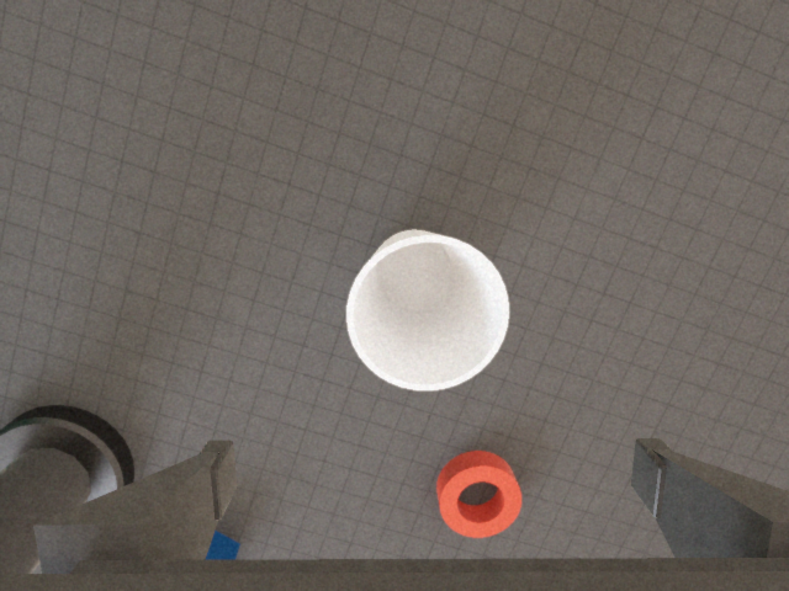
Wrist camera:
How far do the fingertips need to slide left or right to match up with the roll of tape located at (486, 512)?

Right by 0.052 m.

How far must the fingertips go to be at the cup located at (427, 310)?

0.198 m.

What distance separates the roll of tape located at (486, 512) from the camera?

0.388 m.

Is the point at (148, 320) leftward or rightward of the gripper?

Left.

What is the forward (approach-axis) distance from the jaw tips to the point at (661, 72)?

0.208 m.

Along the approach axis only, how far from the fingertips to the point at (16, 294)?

0.196 m.

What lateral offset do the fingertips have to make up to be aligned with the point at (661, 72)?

Right by 0.143 m.

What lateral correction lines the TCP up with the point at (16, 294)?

Left by 0.243 m.

